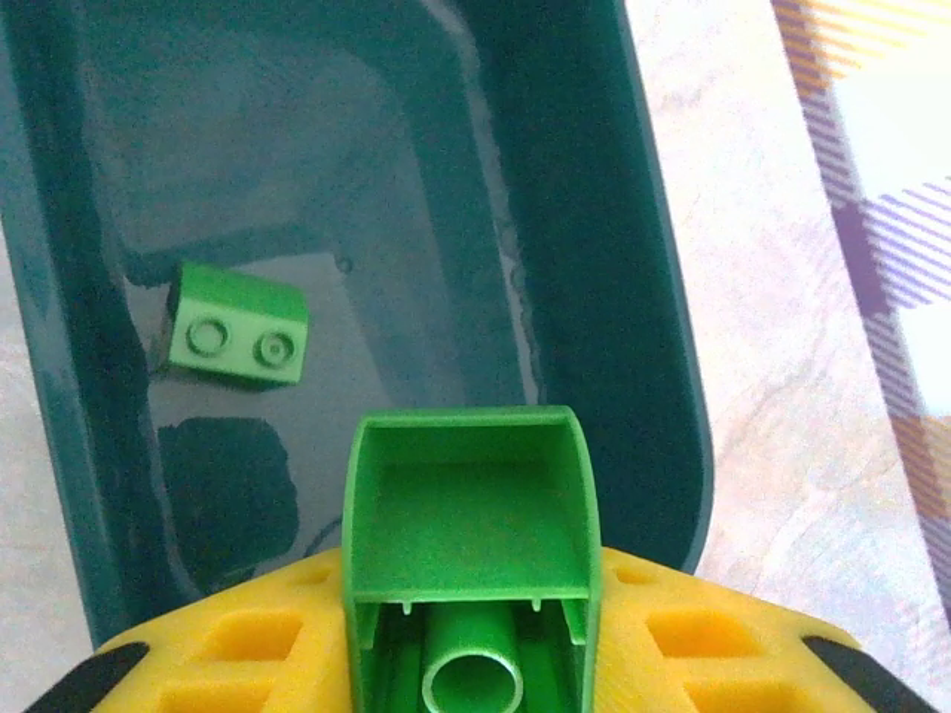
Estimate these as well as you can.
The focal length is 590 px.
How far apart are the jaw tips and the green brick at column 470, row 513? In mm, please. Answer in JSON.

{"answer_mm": 15}

